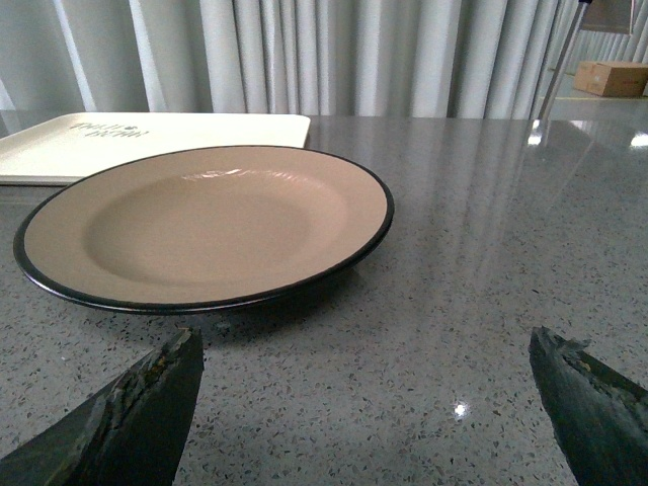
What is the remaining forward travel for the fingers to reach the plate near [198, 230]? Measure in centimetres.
18.3

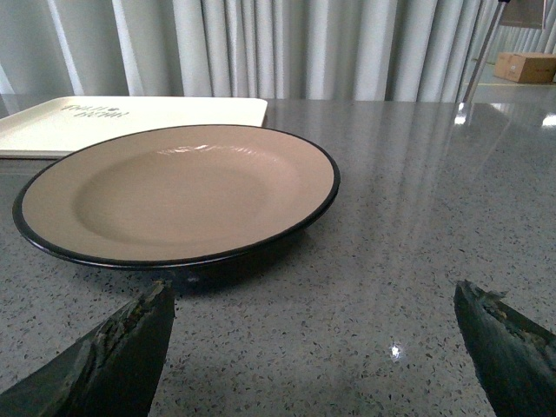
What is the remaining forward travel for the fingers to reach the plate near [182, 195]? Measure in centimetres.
18.6

